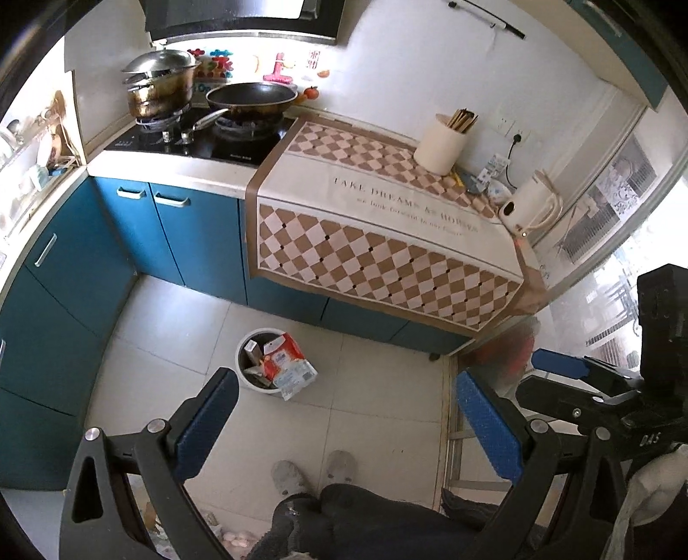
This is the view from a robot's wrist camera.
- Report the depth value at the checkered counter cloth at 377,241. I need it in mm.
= 671
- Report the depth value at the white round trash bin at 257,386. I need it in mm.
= 878
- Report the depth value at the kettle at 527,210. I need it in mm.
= 756
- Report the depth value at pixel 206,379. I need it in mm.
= 993
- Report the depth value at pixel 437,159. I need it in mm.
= 845
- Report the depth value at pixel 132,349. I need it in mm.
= 938
